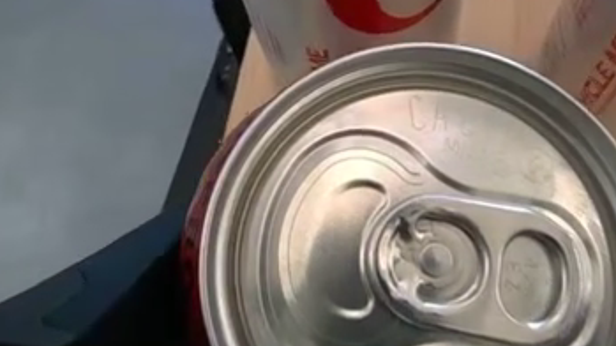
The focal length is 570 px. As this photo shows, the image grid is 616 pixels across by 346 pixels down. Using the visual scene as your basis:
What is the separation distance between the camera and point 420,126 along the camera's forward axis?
67 mm

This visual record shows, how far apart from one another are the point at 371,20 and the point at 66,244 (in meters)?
1.253

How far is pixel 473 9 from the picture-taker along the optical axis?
222mm

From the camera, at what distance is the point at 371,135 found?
6.8cm

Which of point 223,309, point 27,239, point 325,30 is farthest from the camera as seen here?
point 27,239

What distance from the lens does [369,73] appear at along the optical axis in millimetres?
69

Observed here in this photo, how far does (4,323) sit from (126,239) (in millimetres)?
26

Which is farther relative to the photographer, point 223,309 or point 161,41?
point 161,41

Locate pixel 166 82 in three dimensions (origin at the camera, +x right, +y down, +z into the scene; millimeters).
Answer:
(-341, -221, 1369)

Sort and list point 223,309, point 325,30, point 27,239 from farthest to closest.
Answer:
point 27,239
point 325,30
point 223,309

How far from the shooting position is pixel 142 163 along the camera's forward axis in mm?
1300

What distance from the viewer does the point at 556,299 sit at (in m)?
0.062

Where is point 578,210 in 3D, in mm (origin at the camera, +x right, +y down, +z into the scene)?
(31, 4, 65)

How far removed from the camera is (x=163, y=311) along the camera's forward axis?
0.270 ft

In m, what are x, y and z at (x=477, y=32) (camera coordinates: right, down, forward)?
(0.066, -0.055, 0.218)

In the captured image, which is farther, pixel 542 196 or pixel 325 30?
pixel 325 30

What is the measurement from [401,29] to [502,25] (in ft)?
0.307

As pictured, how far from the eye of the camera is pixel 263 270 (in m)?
0.064

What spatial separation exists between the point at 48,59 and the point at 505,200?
1.562 metres

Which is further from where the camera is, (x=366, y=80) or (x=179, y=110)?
(x=179, y=110)

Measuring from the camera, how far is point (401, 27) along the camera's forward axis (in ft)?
0.466

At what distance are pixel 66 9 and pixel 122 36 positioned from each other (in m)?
0.198
